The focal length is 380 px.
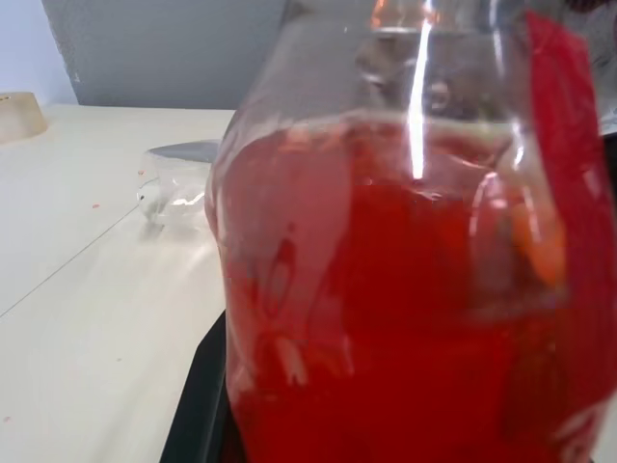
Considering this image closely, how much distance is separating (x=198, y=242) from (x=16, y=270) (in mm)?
131

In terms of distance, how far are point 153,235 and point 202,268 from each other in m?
0.064

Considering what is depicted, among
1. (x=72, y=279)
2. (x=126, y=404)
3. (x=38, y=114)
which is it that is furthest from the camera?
(x=38, y=114)

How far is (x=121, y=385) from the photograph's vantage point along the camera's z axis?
187mm

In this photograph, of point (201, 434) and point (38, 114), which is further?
point (38, 114)

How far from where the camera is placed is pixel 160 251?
0.282 metres

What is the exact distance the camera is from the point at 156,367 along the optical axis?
7.68 inches

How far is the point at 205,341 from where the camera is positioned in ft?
0.234

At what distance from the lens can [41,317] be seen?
0.230m

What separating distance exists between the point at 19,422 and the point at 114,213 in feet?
0.630

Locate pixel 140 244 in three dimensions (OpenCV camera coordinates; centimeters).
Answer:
(-12.9, 0.8, 29.0)

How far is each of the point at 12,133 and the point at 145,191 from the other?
389 mm

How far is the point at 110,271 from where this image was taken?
265 millimetres

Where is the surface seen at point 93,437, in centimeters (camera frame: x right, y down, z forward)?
(-9.6, 9.0, 16.6)

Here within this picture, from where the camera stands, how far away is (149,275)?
0.259 meters

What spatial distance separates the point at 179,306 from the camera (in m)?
0.233

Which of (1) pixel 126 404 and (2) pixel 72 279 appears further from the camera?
(2) pixel 72 279

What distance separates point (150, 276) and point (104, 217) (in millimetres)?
104

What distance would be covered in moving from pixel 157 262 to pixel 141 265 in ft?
0.037

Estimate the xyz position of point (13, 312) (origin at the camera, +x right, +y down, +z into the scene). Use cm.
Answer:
(-18.6, 5.0, 23.6)

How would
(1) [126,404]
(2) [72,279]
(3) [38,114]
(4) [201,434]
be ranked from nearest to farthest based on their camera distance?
(4) [201,434], (1) [126,404], (2) [72,279], (3) [38,114]

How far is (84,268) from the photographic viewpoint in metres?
0.269
